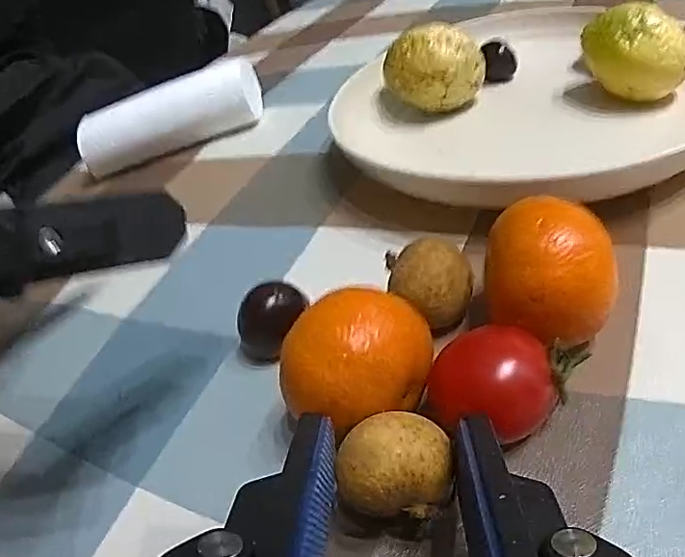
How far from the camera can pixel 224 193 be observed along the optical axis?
1.041ft

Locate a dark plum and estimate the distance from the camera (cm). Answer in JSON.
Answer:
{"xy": [273, 316], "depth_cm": 19.4}

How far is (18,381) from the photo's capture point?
0.244m

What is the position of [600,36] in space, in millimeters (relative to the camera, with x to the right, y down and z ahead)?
(119, -115, 243)

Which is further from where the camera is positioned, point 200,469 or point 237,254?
point 237,254

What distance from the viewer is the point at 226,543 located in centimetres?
7.5

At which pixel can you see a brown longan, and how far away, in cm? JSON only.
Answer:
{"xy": [431, 282], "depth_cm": 17.6}

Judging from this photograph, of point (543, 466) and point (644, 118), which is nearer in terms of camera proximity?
point (543, 466)

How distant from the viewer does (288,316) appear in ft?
0.639

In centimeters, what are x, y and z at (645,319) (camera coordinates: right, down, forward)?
(9.4, 1.3, 16.6)

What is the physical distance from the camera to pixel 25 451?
0.670 ft

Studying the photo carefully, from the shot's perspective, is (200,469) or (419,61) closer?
(200,469)

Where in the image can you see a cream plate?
(539, 183)

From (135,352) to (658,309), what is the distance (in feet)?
0.645

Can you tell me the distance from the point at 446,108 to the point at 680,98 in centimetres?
12.2

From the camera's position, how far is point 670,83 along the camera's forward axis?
0.776 feet

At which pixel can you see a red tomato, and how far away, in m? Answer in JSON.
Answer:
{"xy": [492, 379], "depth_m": 0.135}

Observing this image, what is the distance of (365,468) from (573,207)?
0.094 meters

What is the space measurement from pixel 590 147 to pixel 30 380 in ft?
0.894

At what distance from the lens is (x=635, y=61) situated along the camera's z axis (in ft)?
0.771

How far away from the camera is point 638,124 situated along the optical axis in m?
0.245

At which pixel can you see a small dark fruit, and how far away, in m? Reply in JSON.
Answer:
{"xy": [501, 58], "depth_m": 0.308}
